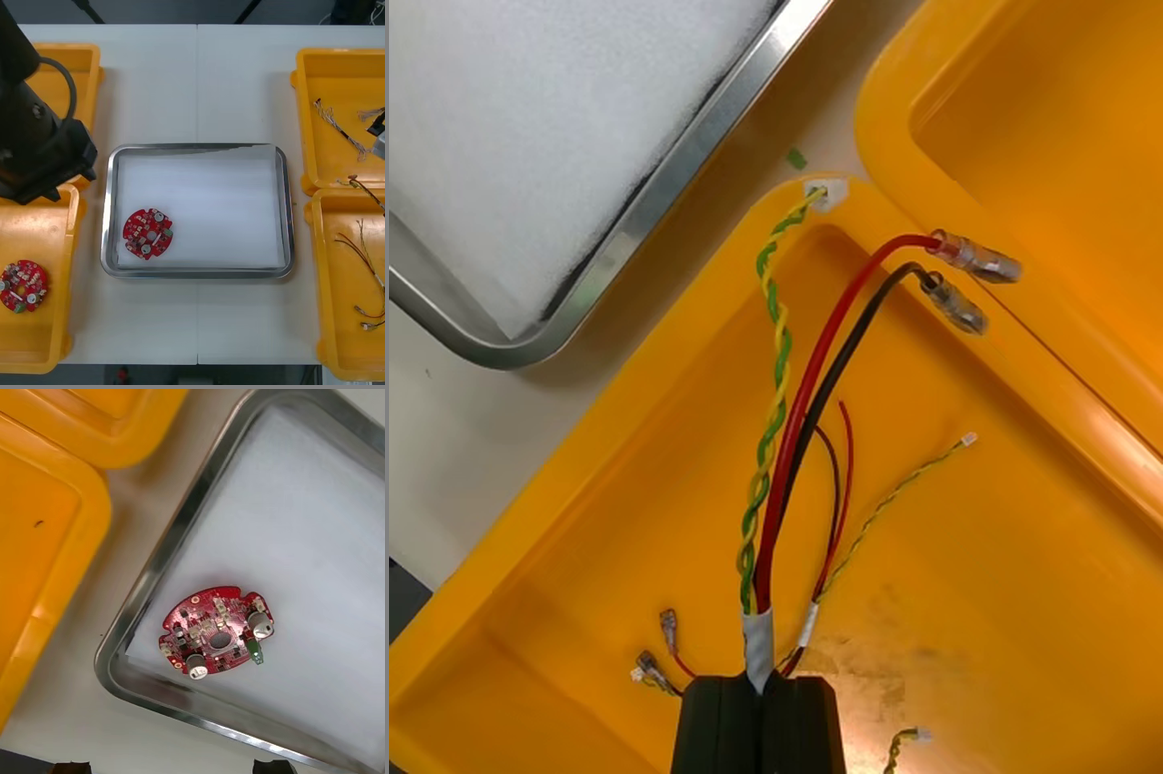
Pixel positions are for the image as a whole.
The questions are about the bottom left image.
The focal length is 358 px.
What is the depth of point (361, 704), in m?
0.356
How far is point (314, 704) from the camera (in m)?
0.352
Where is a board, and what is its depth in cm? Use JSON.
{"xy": [214, 631], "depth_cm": 28.7}
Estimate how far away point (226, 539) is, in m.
0.259
